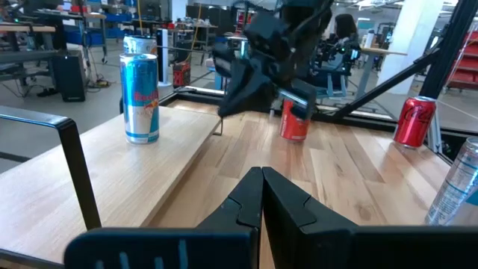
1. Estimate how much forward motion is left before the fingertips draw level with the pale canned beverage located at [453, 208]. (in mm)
around 166 mm
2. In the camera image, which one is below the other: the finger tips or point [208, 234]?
point [208, 234]
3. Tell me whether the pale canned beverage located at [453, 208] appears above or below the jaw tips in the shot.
below
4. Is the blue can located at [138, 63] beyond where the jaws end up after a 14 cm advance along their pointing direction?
yes
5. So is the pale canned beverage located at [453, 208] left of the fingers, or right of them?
right
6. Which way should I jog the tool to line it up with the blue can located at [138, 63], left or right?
left
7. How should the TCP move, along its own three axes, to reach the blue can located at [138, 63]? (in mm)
left: 161 mm, up: 36 mm, forward: 271 mm
